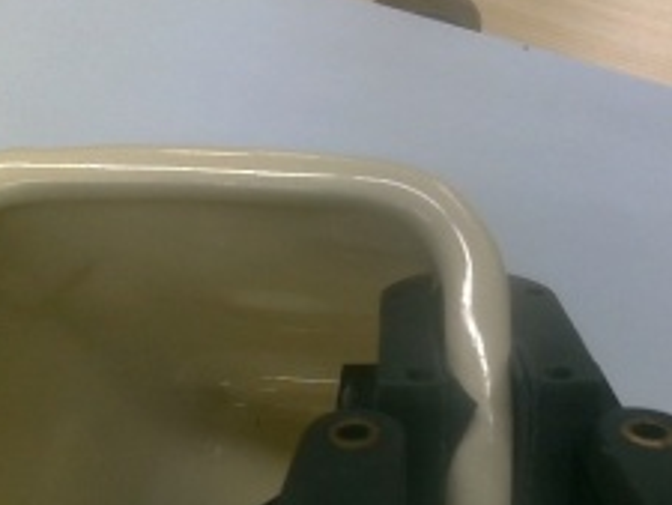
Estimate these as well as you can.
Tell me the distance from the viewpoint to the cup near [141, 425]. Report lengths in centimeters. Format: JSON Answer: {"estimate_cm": 15.6}
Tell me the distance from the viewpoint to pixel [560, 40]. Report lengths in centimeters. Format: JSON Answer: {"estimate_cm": 27.5}
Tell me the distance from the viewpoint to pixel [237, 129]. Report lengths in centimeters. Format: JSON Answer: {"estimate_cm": 23.2}
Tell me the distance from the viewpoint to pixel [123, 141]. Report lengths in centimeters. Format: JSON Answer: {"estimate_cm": 23.4}
